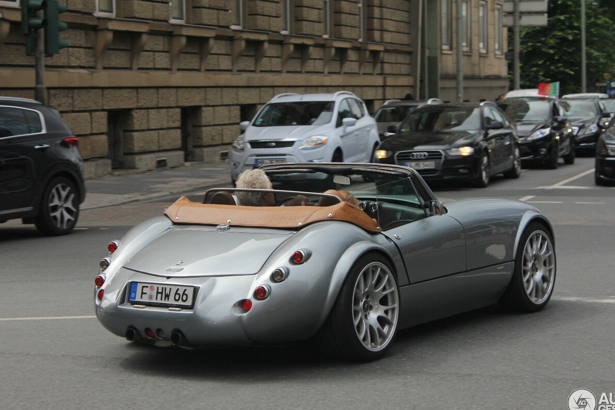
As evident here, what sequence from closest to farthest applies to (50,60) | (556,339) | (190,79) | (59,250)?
(556,339), (59,250), (50,60), (190,79)

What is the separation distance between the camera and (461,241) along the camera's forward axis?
6.56 meters

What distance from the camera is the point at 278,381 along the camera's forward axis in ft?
17.5

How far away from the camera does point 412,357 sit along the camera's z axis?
5850 mm

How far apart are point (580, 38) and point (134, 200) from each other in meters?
52.3

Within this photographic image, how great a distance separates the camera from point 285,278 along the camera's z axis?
208 inches

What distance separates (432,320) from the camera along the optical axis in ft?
21.0

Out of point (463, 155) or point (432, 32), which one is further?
point (432, 32)

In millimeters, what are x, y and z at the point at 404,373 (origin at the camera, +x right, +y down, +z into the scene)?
(529, 916, 5445)

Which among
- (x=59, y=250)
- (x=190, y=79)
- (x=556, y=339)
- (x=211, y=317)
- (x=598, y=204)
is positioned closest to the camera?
(x=211, y=317)

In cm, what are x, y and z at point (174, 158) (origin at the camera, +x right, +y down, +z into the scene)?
(-326, -114, 2450)

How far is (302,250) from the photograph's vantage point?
5380 millimetres

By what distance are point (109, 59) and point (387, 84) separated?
58.4 feet

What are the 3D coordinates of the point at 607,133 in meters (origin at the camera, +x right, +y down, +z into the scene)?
(5.69, -1.35, 18.94)

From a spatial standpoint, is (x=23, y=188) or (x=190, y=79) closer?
(x=23, y=188)

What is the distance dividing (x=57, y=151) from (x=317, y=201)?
6.75 metres

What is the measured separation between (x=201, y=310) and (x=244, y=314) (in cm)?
23

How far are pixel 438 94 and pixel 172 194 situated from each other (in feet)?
83.0

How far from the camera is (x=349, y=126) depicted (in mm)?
19928

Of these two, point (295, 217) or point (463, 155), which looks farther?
point (463, 155)

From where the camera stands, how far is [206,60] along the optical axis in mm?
25991

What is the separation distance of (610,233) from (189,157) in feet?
51.1

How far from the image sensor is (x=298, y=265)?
17.5ft
